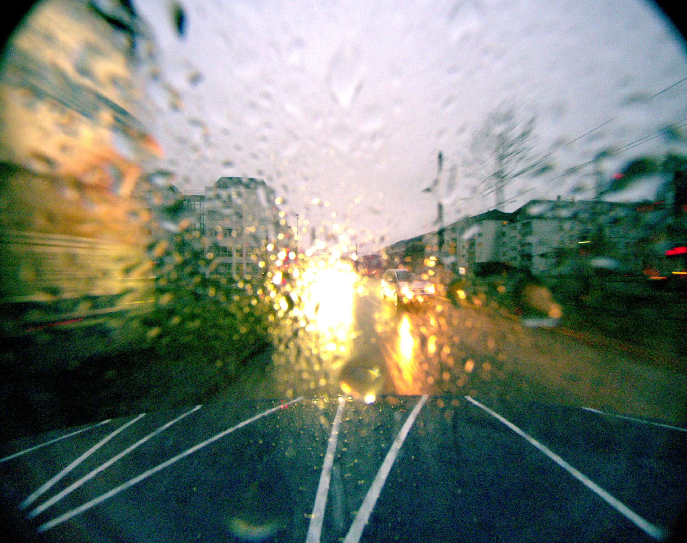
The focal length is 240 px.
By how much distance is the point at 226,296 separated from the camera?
48.1ft

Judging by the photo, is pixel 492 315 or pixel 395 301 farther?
pixel 395 301

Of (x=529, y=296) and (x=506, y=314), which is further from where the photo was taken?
(x=529, y=296)

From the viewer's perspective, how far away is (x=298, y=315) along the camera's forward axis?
9286 mm

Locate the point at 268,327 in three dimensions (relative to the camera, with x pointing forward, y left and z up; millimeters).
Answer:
(6571, 2077, -1459)

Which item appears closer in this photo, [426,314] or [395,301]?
[426,314]

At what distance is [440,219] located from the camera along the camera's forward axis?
46.8 ft

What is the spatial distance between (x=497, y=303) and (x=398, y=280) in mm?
4469

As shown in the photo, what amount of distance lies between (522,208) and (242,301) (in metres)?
77.2

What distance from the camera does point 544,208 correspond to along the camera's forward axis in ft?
199

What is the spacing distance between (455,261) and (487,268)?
12.9 m

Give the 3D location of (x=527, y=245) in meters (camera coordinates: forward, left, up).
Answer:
(60.07, -45.49, 7.22)

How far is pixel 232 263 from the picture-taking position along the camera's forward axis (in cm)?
5014

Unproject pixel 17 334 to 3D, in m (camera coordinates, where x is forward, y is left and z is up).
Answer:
(1.94, 2.63, -0.48)

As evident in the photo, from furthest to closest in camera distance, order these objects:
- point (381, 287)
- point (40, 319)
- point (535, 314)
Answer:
point (381, 287) → point (535, 314) → point (40, 319)

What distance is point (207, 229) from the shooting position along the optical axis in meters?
48.7

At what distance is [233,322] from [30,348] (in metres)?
5.10

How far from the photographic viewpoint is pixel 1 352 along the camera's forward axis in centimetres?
189

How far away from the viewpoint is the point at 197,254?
1376cm

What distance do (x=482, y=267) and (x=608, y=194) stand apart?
56691 mm

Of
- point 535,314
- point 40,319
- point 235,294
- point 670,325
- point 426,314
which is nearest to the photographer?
point 670,325

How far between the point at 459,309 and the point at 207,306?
10.7 metres

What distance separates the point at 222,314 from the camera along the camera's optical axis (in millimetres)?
8150
